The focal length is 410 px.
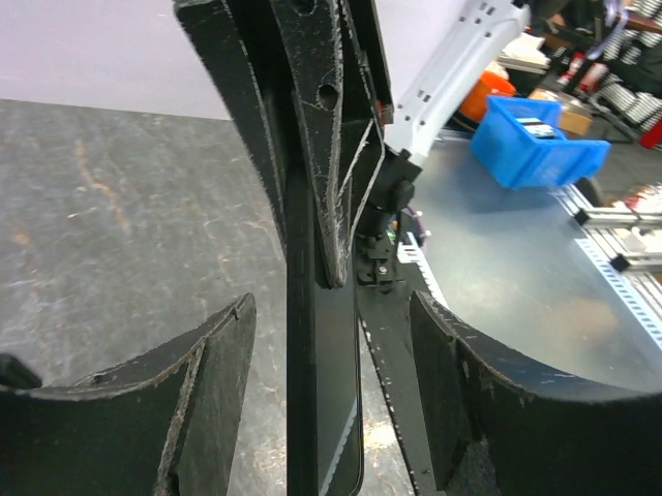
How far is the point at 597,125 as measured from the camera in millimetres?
3391

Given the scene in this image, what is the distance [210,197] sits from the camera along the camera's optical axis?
55.9cm

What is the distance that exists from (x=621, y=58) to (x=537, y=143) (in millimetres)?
3433

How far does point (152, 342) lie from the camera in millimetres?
406

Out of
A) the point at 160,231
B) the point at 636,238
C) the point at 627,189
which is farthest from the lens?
the point at 627,189

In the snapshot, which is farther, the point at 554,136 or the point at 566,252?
the point at 554,136

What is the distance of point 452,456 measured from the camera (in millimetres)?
98

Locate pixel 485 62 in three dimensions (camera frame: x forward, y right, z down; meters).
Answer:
(0.438, 0.162, -0.204)

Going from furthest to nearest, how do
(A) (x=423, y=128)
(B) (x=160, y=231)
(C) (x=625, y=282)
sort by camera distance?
(C) (x=625, y=282), (B) (x=160, y=231), (A) (x=423, y=128)

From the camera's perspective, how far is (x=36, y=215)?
465 mm

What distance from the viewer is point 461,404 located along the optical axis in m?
0.090

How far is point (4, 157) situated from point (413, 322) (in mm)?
592

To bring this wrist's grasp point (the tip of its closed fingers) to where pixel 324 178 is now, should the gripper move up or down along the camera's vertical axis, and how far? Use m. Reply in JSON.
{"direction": "up", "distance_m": 0.047}

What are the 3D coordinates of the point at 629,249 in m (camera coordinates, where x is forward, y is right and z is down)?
(0.760, 0.554, 0.000)

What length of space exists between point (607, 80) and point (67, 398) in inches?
170.91

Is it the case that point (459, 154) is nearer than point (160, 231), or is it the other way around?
point (160, 231)

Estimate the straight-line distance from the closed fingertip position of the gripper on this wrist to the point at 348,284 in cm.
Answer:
5.1

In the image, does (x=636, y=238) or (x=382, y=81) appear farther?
(x=636, y=238)

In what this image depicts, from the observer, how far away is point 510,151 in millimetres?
749

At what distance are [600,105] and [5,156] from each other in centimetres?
425.2

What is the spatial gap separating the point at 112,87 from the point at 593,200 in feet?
3.091

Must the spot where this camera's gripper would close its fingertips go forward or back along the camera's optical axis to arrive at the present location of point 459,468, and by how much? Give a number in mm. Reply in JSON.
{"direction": "back", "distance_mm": 57}

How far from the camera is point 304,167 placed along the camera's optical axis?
0.575ft

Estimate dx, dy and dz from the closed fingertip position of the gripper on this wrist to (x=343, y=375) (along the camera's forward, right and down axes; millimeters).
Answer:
(27, 5, 36)

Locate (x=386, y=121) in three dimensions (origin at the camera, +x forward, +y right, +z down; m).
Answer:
(0.209, 0.025, -0.066)

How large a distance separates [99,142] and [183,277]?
0.267m

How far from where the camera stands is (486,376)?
0.076 metres
